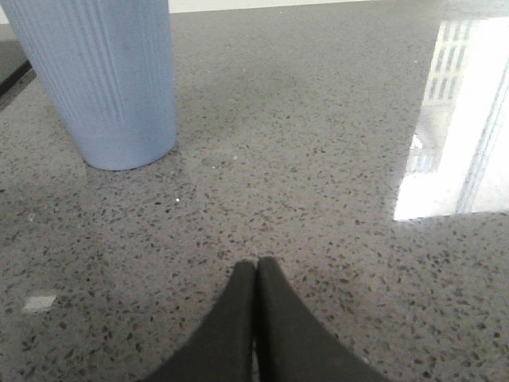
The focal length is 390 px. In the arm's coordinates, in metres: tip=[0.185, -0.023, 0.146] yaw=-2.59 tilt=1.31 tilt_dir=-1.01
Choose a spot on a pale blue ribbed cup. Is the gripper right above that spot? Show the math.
Pale blue ribbed cup: pixel (103, 76)
Going straight down, the gripper lands at: (265, 348)
Gap right in the picture ~ -0.069 m
Gap up in the picture ~ 0.105 m
Picture right, in the arm's axes = (cos(yaw), sin(yaw)) = (cos(-2.59), sin(-2.59)) = (-0.852, -0.524)
Picture up, in the arm's axes = (-sin(yaw), cos(yaw)) = (0.524, -0.852)
Move = gap right * picture right + gap up * picture up = -0.069 * (-0.852, -0.524) + 0.105 * (0.524, -0.852) = (0.114, -0.053) m
New position = tip + move = (0.185, -0.023) + (0.114, -0.053) = (0.299, -0.076) m
Distance to move = sqrt(0.114**2 + (-0.053)**2) = 0.126 m
Lined up (within 0.02 m)? 0.126 >= 0.02, so no
